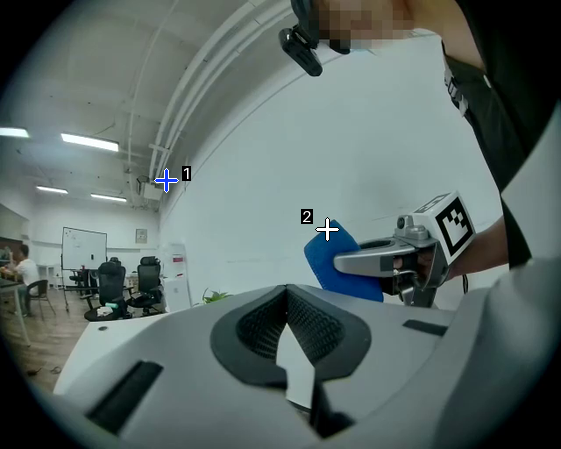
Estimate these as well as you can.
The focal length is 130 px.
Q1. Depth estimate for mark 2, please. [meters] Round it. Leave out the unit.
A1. 0.2

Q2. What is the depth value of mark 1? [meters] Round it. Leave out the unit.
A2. 2.8

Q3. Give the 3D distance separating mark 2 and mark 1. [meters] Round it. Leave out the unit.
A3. 4.2

